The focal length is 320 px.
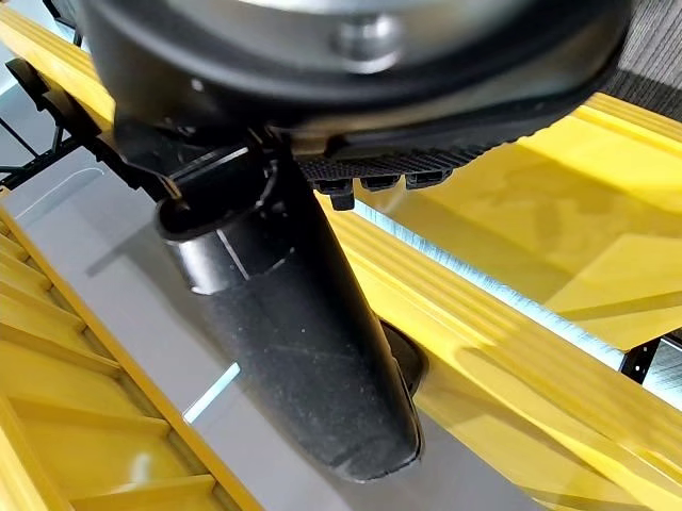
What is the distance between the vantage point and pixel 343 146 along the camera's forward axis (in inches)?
2.48

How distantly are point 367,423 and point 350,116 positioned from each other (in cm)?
6.9

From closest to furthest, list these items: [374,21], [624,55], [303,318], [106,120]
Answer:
[374,21] → [303,318] → [624,55] → [106,120]

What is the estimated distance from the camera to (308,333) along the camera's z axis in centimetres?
6.5

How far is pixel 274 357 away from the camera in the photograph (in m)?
0.067

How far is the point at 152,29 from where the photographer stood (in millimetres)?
44

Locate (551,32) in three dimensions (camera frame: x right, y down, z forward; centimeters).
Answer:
(2.9, -3.2, 4.3)

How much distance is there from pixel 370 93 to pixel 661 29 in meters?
0.721

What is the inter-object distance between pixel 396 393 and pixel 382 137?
0.207ft

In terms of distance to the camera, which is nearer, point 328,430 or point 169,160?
point 169,160

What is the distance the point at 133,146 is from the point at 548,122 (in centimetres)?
7.4

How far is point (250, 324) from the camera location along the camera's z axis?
62 millimetres

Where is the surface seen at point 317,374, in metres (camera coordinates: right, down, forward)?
(-0.005, 0.023, 0.070)

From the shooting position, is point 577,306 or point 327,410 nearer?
point 327,410

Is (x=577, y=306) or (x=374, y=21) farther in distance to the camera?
(x=577, y=306)

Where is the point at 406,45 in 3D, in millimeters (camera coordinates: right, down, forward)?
(9, -30, 43)

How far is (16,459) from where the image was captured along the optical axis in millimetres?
294

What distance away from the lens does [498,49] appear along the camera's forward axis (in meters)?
0.042

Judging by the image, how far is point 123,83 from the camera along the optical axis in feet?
0.167

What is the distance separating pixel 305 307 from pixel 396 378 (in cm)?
3.9

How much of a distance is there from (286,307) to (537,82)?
0.055 metres

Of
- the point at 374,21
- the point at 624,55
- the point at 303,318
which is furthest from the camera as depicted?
the point at 624,55

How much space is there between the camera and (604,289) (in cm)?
64.8
